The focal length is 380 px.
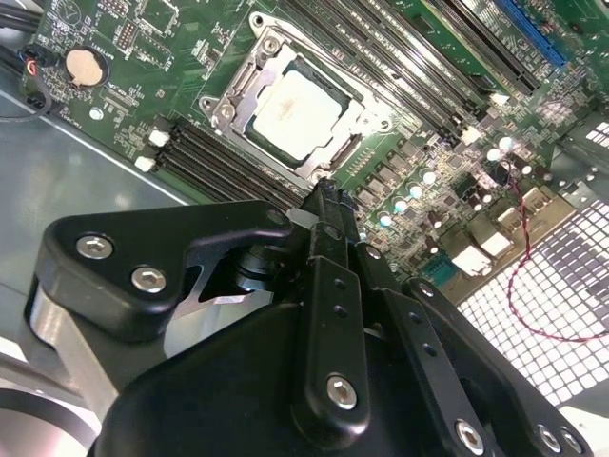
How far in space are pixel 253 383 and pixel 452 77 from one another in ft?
0.693

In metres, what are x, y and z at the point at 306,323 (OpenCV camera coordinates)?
(0.001, 0.020, 0.077)

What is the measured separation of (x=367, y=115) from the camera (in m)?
0.225

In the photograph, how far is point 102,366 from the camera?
0.062 meters

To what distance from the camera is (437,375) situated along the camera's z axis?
2.95 inches

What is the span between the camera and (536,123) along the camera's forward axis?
0.231 metres

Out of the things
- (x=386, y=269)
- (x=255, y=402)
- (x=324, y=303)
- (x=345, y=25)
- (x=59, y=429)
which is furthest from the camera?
(x=59, y=429)

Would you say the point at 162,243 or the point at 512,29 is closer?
the point at 162,243

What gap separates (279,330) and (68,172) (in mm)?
221

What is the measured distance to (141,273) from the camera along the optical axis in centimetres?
7.0

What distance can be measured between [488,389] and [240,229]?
7.3 centimetres

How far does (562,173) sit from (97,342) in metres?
0.269

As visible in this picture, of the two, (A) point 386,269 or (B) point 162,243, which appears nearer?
(B) point 162,243

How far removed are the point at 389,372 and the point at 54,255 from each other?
6.9cm

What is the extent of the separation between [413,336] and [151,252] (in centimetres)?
5.9

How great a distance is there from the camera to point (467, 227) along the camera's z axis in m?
0.266

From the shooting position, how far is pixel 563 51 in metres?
0.194

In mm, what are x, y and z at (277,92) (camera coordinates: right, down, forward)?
(-14, -77, 216)

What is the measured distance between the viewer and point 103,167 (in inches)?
9.35

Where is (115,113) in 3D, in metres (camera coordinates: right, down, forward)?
(-0.116, -0.070, 0.232)

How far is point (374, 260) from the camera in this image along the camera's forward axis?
121 millimetres

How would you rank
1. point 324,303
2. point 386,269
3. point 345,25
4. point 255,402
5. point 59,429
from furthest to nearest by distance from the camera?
point 59,429 > point 345,25 > point 386,269 > point 324,303 > point 255,402

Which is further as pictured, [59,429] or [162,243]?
[59,429]
